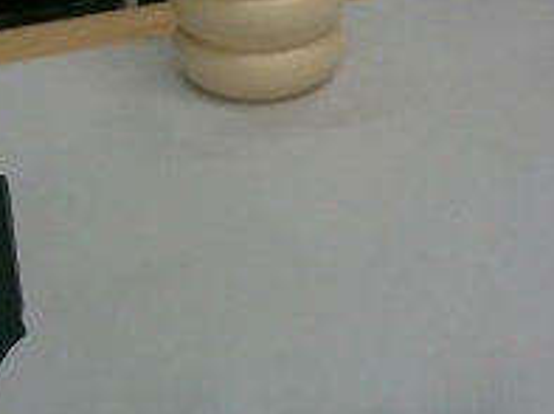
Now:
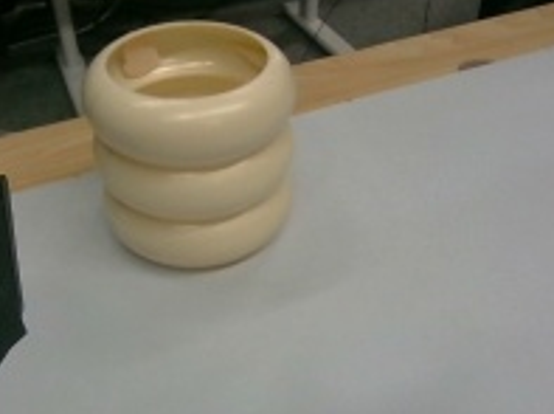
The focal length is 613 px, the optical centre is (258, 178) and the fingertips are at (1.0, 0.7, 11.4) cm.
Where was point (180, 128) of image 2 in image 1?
out of view
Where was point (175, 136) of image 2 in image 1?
out of view
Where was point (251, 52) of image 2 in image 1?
out of view
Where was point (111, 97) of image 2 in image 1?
out of view
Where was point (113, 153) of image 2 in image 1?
out of view
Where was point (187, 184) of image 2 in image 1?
[248, 10]
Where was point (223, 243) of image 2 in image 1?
[278, 76]
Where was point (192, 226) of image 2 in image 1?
[252, 55]
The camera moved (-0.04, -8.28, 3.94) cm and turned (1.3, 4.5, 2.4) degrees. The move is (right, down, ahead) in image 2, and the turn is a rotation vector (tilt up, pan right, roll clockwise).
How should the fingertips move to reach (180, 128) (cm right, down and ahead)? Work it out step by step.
Same point in image 1: out of view, so can't triangulate
Depth by eye: about 26.5 cm
Right of the camera = (x - centre x) * depth / focal length = (180 - 258) * 26.5 / 613 = -3.4 cm
Down from the camera = (y - centre y) * depth / focal length = (128 - 178) * 26.5 / 613 = -2.2 cm
Offset = (right, down, depth) - fingertips = (-3.4, -2.2, 26.5) - (1.0, 0.7, 11.4) = (-4.4, -2.9, 15.1) cm
Is that point where the fingertips would close? no
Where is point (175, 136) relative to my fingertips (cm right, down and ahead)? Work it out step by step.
Same point in image 1: out of view, so can't triangulate
Depth by eye: about 26.5 cm
Right of the camera = (x - centre x) * depth / focal length = (175 - 258) * 26.5 / 613 = -3.6 cm
Down from the camera = (y - centre y) * depth / focal length = (136 - 178) * 26.5 / 613 = -1.8 cm
Offset = (right, down, depth) - fingertips = (-3.6, -1.8, 26.5) - (1.0, 0.7, 11.4) = (-4.6, -2.5, 15.1) cm
Is that point where the fingertips would close? no
